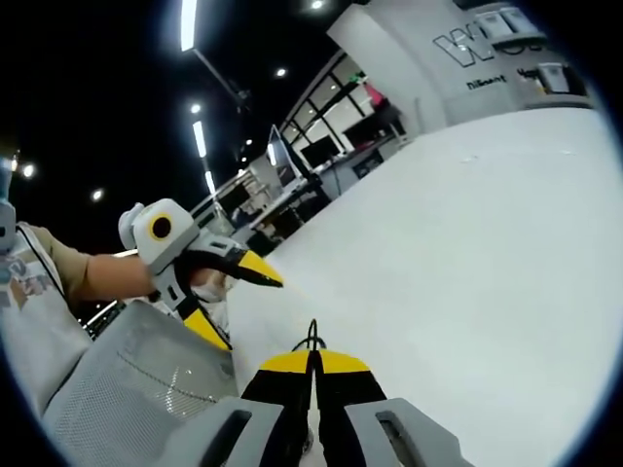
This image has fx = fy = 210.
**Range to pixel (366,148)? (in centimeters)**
190.8 cm

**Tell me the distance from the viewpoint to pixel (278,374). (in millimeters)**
73 mm

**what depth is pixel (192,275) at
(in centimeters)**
23.7 cm

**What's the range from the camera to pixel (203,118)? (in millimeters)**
2189 mm

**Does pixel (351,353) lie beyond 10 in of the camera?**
nope

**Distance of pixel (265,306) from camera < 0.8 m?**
yep

